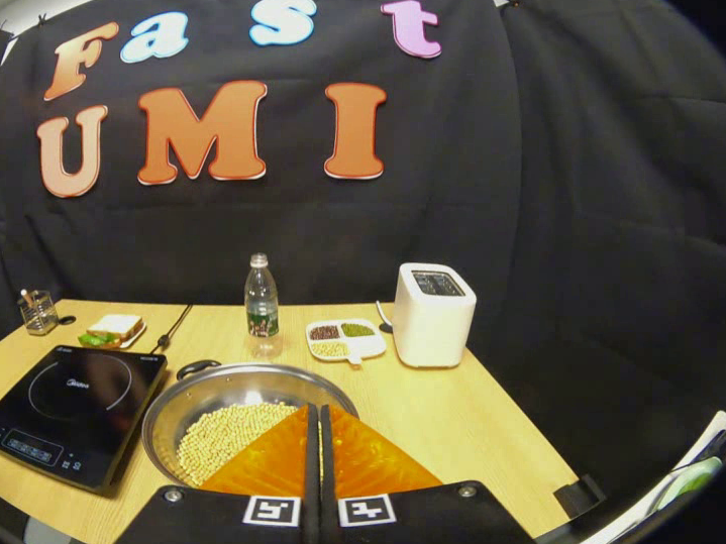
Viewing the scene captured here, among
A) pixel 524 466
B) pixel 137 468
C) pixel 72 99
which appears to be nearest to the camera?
pixel 137 468

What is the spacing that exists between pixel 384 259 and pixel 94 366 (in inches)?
30.32

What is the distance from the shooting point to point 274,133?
74.4cm

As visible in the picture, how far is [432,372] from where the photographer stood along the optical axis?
1.806ft

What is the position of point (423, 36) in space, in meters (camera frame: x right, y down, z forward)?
(0.226, -0.814, 0.738)

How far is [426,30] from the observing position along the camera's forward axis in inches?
28.81

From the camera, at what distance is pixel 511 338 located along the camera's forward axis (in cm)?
92.7

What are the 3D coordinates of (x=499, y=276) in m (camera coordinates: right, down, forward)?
(0.441, 0.016, 0.980)

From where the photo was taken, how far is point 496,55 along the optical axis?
2.525ft

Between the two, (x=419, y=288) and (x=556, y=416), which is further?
(x=556, y=416)

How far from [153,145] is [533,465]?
1070mm

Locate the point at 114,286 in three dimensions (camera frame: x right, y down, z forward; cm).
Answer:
(-72.6, 5.2, 75.1)

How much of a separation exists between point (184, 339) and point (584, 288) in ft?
3.19

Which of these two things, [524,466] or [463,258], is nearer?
[524,466]

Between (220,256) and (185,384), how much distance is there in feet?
1.74

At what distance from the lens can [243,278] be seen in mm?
857

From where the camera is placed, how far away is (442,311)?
52.1cm

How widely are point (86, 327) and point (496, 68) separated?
57.10 inches

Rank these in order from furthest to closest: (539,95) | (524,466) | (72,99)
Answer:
1. (539,95)
2. (72,99)
3. (524,466)

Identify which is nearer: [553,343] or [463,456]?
[463,456]

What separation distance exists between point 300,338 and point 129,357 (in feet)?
1.15

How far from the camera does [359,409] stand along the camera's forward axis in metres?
0.45

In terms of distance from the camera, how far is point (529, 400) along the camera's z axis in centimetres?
82.5
